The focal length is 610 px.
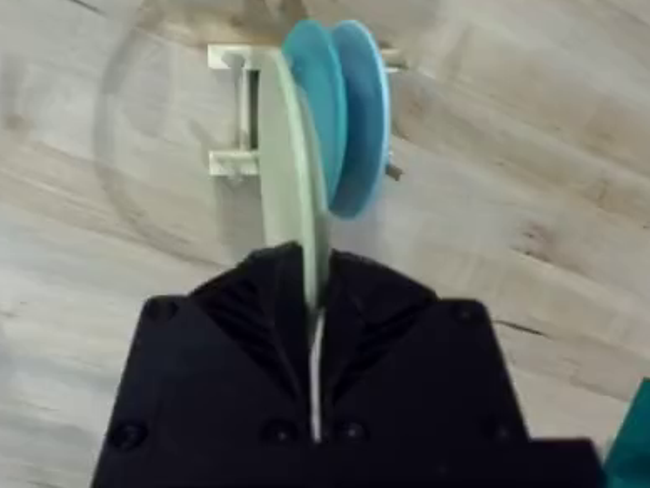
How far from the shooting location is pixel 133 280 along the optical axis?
0.42 meters

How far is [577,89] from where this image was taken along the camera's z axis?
0.45 meters

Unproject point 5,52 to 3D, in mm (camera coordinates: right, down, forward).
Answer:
(-193, -116, 361)

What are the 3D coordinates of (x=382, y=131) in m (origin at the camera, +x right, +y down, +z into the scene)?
(0.029, -0.056, 0.305)

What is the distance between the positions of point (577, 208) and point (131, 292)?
343mm

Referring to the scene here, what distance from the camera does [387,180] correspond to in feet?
1.45

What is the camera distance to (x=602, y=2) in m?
0.44

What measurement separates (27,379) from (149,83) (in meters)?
0.22

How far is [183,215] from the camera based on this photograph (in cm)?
41.7

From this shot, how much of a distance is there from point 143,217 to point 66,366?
12.2 centimetres

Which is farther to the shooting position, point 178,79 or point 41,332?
point 41,332

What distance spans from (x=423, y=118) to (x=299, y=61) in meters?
0.12

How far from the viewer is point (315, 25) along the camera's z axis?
0.32 meters

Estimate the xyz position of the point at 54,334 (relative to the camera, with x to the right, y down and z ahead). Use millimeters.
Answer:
(-187, 63, 422)

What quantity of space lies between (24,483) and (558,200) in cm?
45.4

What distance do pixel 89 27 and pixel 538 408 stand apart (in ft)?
1.51

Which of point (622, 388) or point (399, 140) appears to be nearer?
point (399, 140)

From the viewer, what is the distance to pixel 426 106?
0.43 meters

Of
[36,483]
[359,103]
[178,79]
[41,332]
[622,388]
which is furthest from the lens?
[622,388]

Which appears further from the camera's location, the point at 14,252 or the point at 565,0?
the point at 565,0

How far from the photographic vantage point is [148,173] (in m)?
0.40

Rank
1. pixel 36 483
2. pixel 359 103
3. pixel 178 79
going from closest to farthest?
1. pixel 359 103
2. pixel 178 79
3. pixel 36 483

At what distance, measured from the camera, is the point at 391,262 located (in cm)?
46.3
